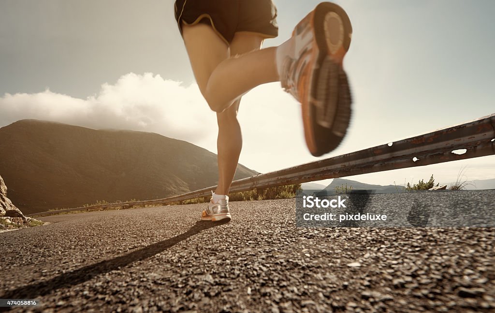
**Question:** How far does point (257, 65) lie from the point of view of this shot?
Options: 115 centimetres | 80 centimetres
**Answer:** 80 centimetres

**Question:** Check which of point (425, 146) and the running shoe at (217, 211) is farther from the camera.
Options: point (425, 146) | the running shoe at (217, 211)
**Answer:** point (425, 146)

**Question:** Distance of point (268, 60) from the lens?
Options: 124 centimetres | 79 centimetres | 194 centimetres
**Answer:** 79 centimetres

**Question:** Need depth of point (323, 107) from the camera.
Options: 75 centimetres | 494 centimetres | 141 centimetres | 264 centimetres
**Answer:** 75 centimetres

